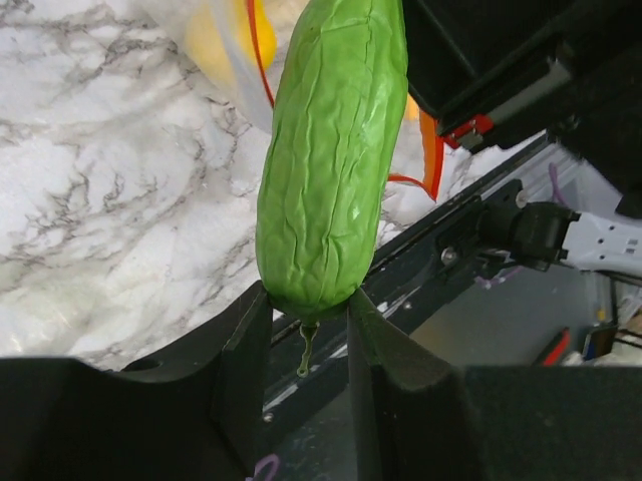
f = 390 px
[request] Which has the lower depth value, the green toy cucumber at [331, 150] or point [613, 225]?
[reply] the green toy cucumber at [331, 150]
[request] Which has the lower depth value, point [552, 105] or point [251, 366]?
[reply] point [251, 366]
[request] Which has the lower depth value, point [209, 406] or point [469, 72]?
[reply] point [209, 406]
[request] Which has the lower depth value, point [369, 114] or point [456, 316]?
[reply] point [369, 114]
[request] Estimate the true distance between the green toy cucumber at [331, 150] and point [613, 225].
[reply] 457mm
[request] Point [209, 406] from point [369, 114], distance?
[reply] 95mm
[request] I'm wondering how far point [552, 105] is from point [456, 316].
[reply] 537mm
